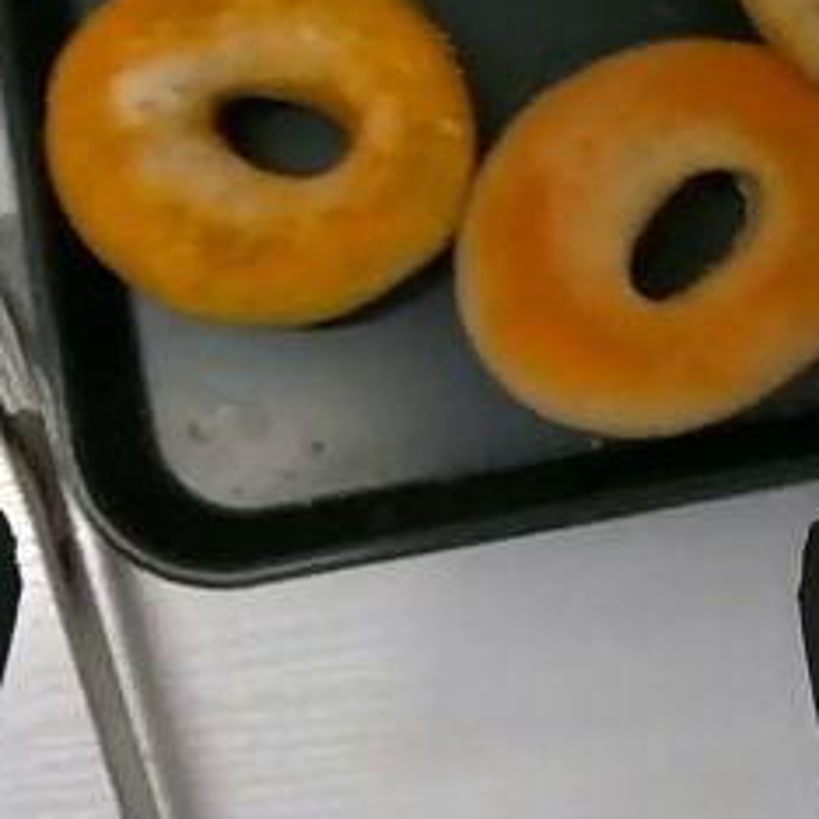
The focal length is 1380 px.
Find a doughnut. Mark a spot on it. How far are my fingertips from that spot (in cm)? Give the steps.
Where the fingertips would meet: pixel (400, 548), depth: about 14.9 cm
Doughnut: pixel (607, 362), depth: about 29.7 cm
Forward = object depth - fingertip depth = 29.7 - 14.9 = 14.8 cm
Right of the fingertips: about 3.9 cm
Down from the fingertips: about -2.1 cm
Distance = sqrt(forward^2 + right^2 + down^2) = sqrt(14.8^2 + 3.9^2 + (-2.1)^2) = 15.4 cm
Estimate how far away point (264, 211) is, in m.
0.301
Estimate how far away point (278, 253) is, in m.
0.300
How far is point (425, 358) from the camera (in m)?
0.334
